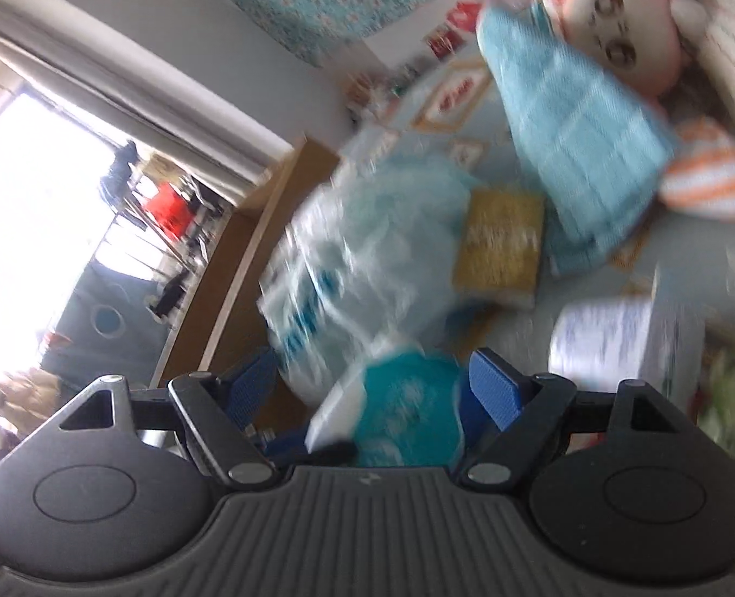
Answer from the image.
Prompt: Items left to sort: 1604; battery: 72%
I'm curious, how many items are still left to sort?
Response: 1604 items

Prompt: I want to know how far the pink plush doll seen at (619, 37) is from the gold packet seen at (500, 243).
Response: ~15.5 centimetres

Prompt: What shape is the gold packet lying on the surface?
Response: It is roughly rectangular.

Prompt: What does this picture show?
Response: It shows a gripper's view of a messy surface covered with packets, a plastic bag, a cloth and a soft toy, beside a bright window.

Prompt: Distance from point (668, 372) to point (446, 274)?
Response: ~16.2 centimetres

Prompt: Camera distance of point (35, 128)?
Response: ~211.5 centimetres

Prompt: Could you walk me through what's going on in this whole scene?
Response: A dark gripper reaches in from the bottom of a tilted, slightly blurry view of a cluttered surface. On the surface are a clear plastic bag, a teal and white package, a gold packet, a light blue cloth and a plush toy with a face. To the left there is a brown box-like structure and a bright window with a curtain.

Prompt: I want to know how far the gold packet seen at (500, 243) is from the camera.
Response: ~24.7 centimetres

